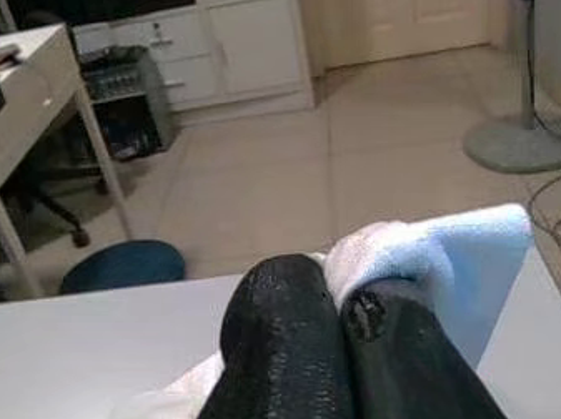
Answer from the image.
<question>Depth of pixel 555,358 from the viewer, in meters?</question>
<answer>About 0.451 m</answer>
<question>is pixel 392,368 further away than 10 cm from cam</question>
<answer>No</answer>
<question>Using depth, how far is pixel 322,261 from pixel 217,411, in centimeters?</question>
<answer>About 3.3 cm</answer>
